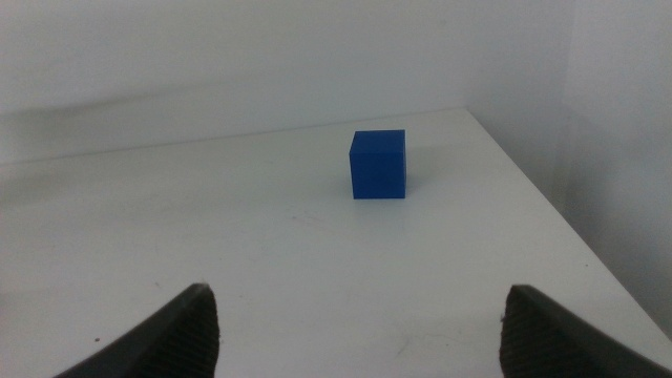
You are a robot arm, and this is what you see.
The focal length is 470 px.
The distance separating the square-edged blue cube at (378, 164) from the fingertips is 0.320 m.
